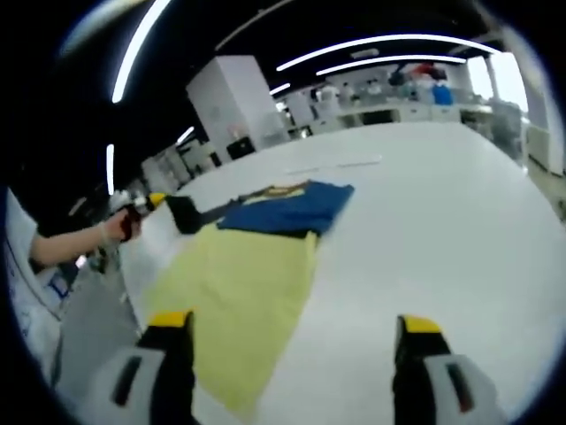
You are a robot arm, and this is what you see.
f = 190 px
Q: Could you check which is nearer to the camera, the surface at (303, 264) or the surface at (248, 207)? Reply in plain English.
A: The surface at (303, 264) is closer.
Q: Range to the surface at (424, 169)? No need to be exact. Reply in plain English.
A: Roughly 311 mm.
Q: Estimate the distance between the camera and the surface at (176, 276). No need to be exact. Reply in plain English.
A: Somewhere near 328 mm.
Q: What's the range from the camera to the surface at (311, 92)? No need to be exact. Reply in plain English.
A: The depth is 4099 mm.
